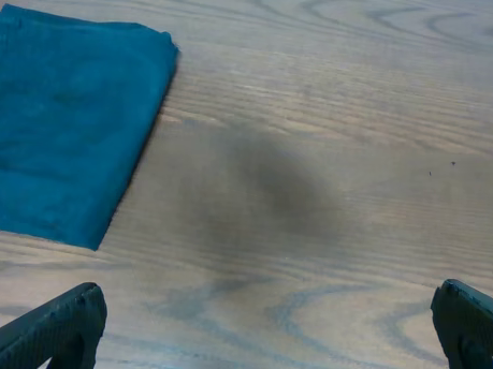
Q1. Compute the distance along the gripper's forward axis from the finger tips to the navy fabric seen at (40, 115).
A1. 30.8 centimetres

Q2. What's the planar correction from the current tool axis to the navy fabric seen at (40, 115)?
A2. 26.0 centimetres left and 3.7 centimetres down

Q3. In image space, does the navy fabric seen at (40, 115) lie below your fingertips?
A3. no

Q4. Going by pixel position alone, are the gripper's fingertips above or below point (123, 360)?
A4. above

